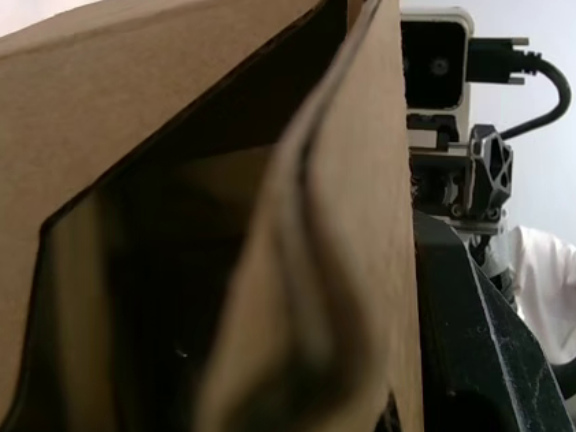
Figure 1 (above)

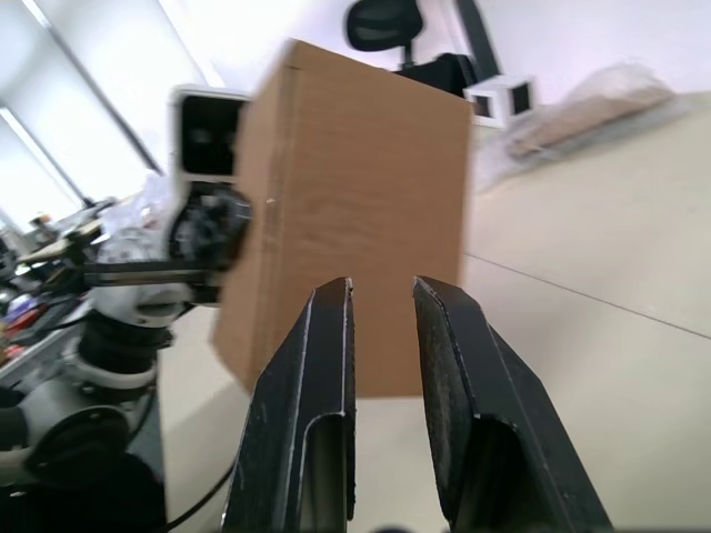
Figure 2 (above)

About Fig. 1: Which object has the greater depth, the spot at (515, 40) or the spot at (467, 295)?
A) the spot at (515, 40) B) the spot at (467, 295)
A
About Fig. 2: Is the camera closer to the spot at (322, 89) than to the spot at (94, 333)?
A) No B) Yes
B
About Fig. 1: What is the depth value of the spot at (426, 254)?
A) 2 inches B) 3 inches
B
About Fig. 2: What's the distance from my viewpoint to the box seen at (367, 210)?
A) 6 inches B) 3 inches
A
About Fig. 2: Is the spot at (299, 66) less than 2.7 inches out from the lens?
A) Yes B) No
B
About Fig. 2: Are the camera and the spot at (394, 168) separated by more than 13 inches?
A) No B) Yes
A
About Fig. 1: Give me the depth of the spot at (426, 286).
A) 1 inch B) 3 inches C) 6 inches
B
